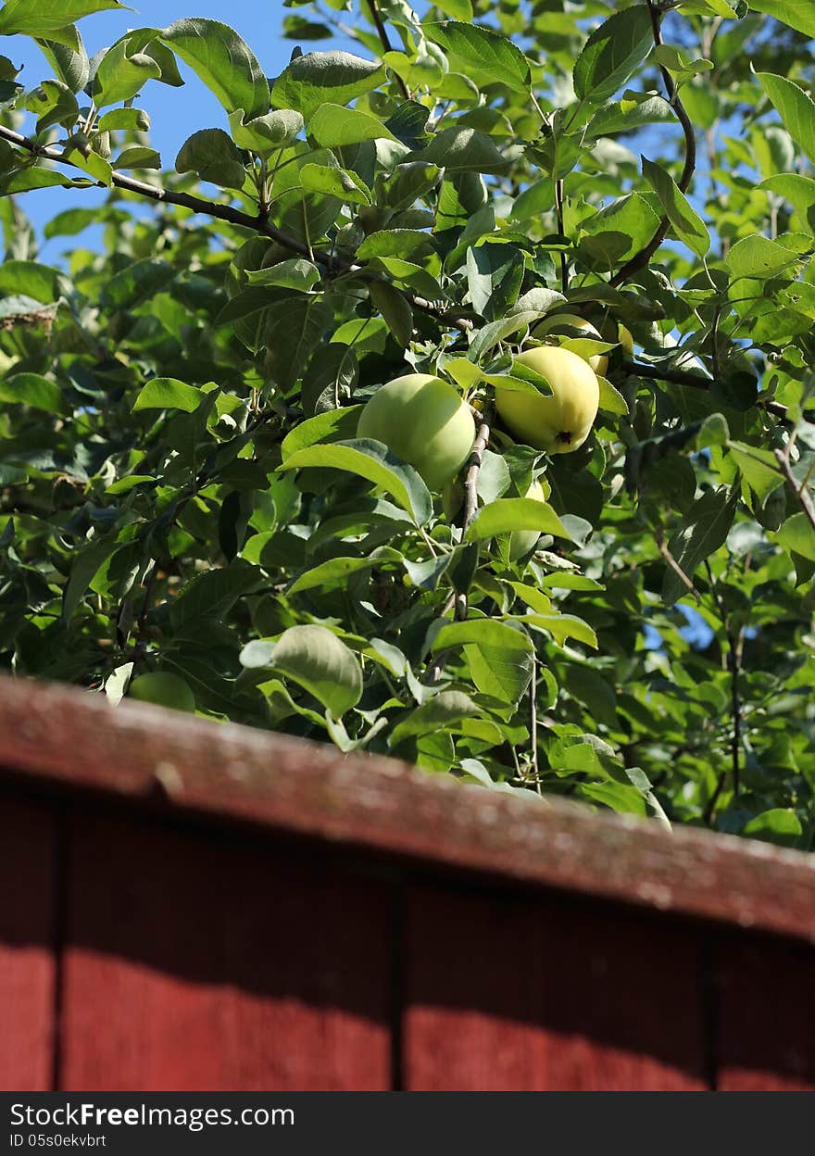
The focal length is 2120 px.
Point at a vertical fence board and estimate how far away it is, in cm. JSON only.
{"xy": [219, 965], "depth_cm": 87.9}
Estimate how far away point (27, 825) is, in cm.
86.8
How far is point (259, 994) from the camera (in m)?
0.88
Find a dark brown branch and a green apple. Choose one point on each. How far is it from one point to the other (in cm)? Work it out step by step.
Dark brown branch: pixel (465, 521), depth ≈ 128.0 cm
Green apple: pixel (420, 425), depth ≈ 131.5 cm
Gap across the image ≈ 6.6 cm
Depth gap = 131.5 - 128.0 = 3.5 cm
Total distance = sqrt(gap across the image^2 + depth gap^2) = sqrt(6.6^2 + 3.5^2) = 7.5 cm
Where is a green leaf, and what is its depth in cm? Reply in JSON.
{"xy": [372, 471], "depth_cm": 121.9}
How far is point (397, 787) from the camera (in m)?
0.87
